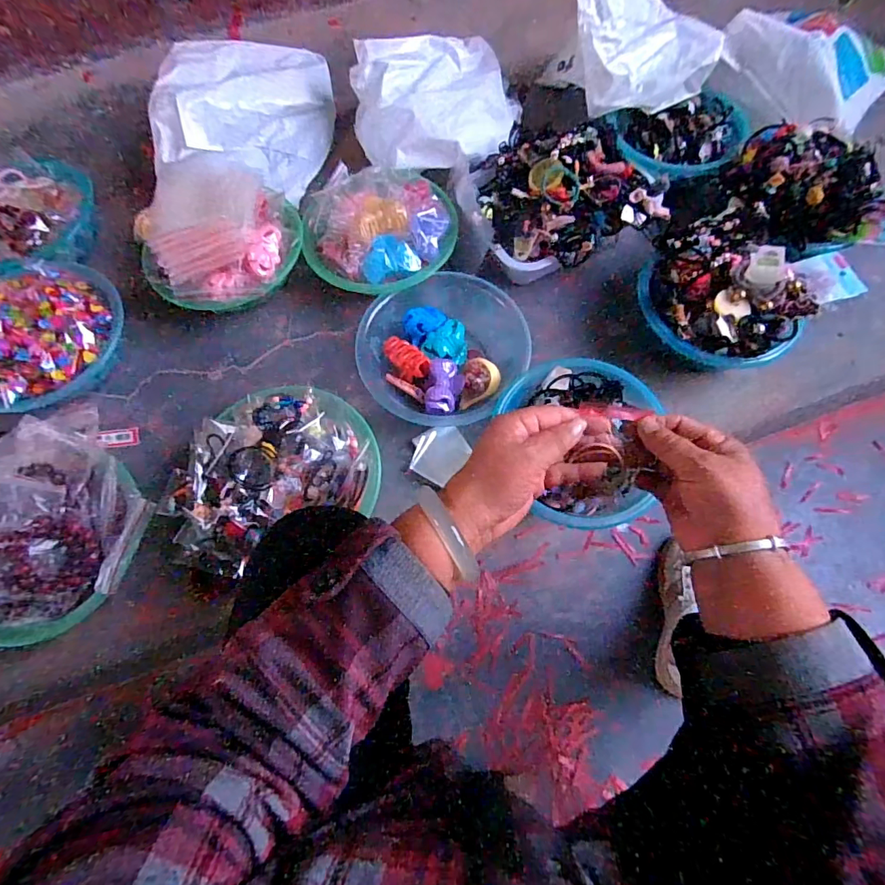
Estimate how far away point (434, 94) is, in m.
0.739
